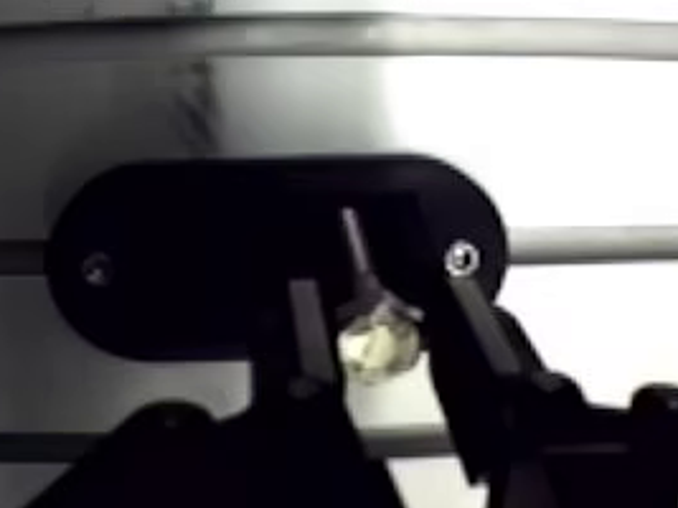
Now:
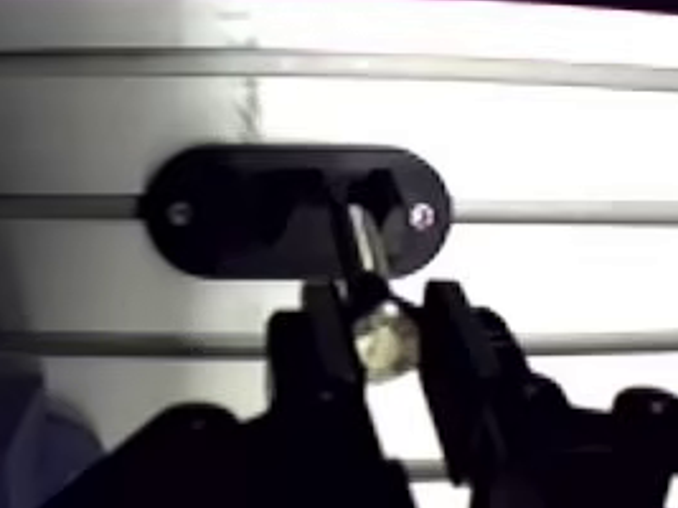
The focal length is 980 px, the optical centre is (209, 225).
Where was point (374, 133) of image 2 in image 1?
[387, 136]
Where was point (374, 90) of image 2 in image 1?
[388, 73]
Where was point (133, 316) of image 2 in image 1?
[48, 408]
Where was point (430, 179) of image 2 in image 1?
[475, 202]
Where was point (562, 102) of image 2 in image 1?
[659, 86]
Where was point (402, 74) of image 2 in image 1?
[428, 49]
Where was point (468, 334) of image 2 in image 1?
on the gripper
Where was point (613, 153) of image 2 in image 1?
out of view
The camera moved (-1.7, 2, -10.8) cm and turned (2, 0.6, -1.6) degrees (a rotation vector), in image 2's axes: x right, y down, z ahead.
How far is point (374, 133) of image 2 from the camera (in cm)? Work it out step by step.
Match in image 1: (387, 136)
Lens distortion: small
Corrected for the turn = (387, 136) rotated by (-2, -0.6, 1.6) degrees = (378, 175)
Parallax in y = 175 - 133 = 42 px
Pixels from centre = 175 - 225 = -50 px
Depth = (focal length * move down - pixels from centre * move ahead) / parallax = (980 * 2 - (-50) * (-10.8)) / 42 = (1960 - 540) / 42 = 1420 / 42 = 33.8 cm
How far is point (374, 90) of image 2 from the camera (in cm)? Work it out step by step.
Match in image 1: (388, 73)
Lens distortion: small
Corrected for the turn = (388, 73) rotated by (-2, -0.6, 1.6) degrees = (380, 113)
Parallax in y = 113 - 90 = 23 px
Pixels from centre = 113 - 225 = -112 px
Depth = (focal length * move down - pixels from centre * move ahead) / parallax = (980 * 2 - (-112) * (-10.8)) / 23 = (1960 - 1209.6) / 23 = 750.4 / 23 = 32.6 cm
